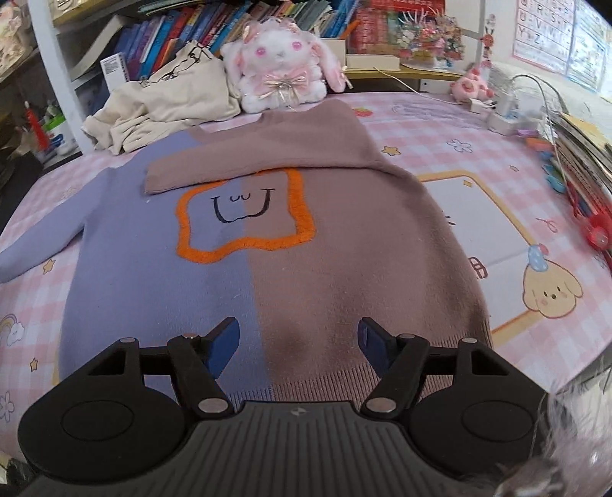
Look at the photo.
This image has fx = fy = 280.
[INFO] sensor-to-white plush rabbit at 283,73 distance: 411 mm
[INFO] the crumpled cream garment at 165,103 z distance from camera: 424 mm
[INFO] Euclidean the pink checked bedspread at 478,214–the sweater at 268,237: 225 mm
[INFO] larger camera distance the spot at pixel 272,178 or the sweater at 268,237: the spot at pixel 272,178
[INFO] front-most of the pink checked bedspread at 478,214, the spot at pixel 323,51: the pink checked bedspread at 478,214
